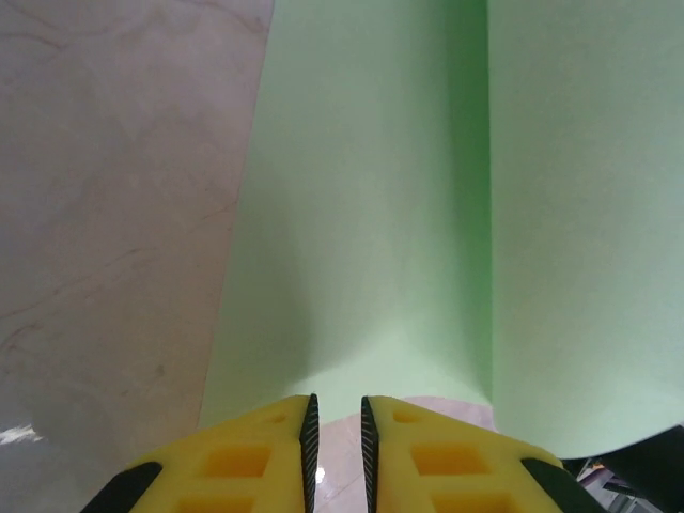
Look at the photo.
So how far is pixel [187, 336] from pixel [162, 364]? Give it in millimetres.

7 millimetres

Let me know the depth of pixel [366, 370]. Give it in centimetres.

11.2 centimetres

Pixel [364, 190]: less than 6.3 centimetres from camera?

nope

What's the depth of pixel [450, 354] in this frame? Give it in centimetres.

13.6 centimetres

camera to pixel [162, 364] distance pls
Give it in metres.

0.074 metres

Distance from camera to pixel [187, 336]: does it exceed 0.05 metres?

yep

